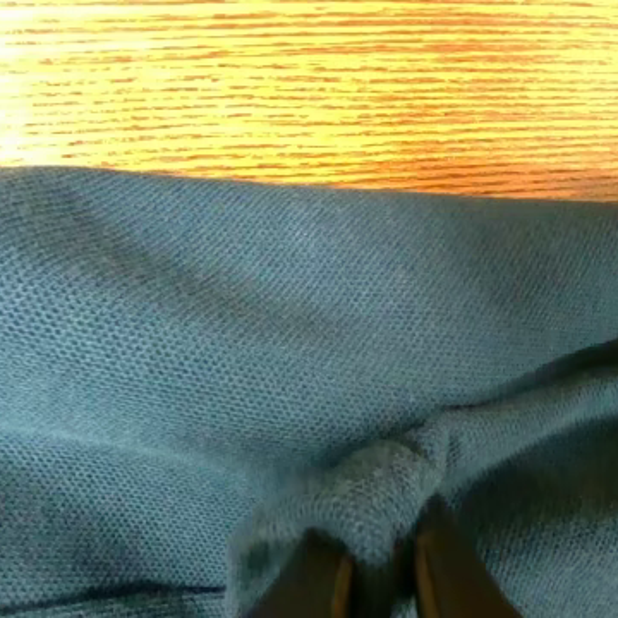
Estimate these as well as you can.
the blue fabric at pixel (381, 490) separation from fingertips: 1.2 centimetres
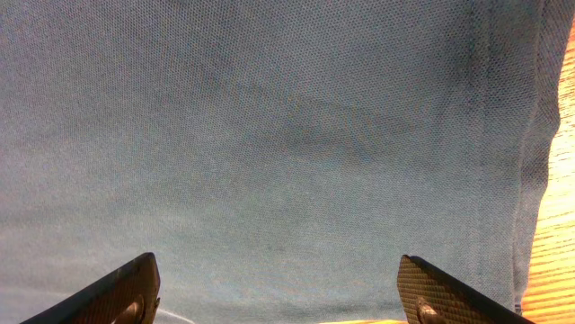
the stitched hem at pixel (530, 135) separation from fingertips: 12.2 centimetres
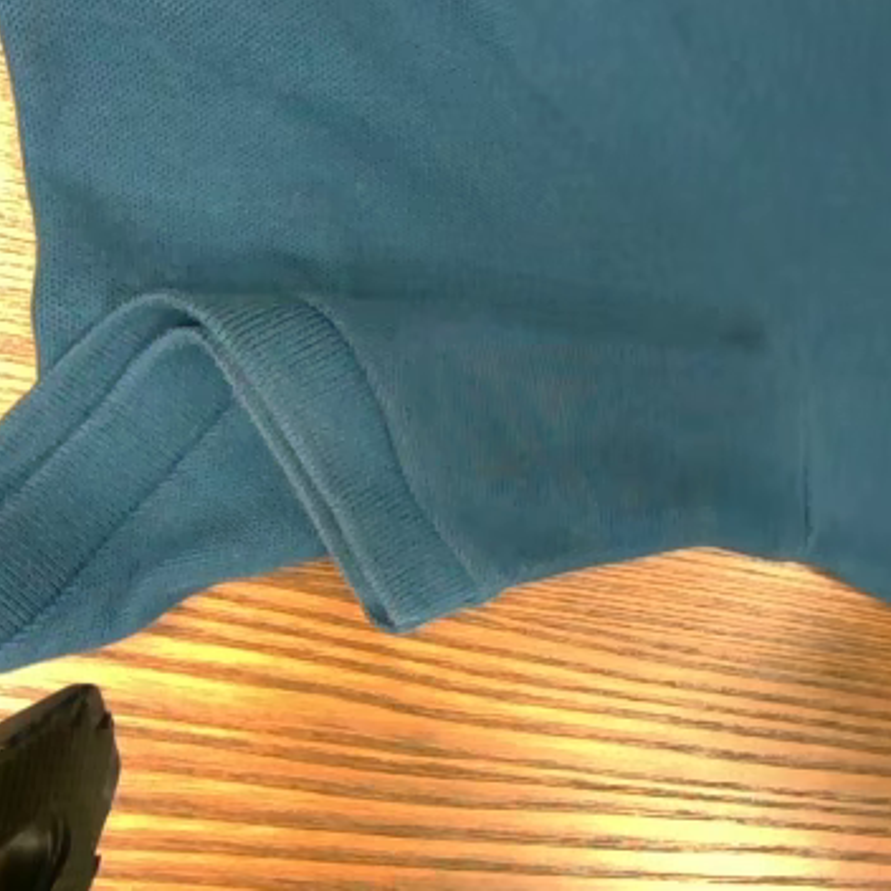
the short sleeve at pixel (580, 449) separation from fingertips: 10.2 centimetres
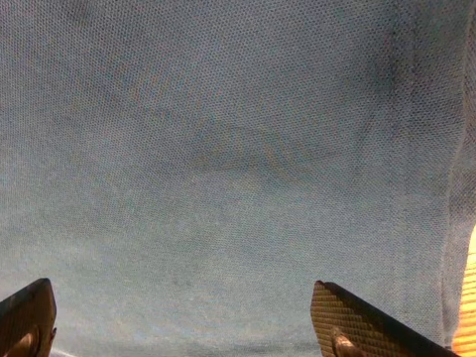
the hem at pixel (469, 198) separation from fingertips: 12.9 centimetres
